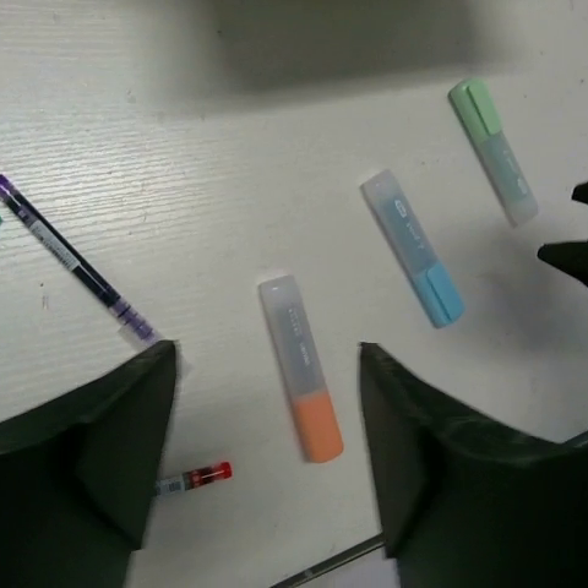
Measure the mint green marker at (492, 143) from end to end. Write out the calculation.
Physical span ≈ 12.1 cm
Edges: (462, 81), (529, 219)
Apparent span = sqrt((529 - 462)^2 + (219 - 81)^2) = 153 px
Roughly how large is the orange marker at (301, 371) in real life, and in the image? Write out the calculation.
Physical span ≈ 11.7 cm
Edges: (275, 278), (327, 461)
Apparent span = sqrt((327 - 275)^2 + (461 - 278)^2) = 190 px
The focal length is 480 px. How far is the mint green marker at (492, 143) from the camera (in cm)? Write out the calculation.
Distance from the camera = focal length * physical span / apparent span = 480 * 12.1 / 153 = 38.0 cm
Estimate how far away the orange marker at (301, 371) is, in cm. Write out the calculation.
Distance from the camera = focal length * physical span / apparent span = 480 * 11.7 / 190 = 29.6 cm
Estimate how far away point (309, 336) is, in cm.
30.4
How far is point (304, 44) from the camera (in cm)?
31.0
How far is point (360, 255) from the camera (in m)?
0.326
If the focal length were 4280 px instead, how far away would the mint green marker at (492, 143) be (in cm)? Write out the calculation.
Distance from the camera = focal length * physical span / apparent span = 4280 * 12.1 / 153 = 338.5 cm
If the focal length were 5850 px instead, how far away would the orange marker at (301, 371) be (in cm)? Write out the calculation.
Distance from the camera = focal length * physical span / apparent span = 5850 * 11.7 / 190 = 360.2 cm
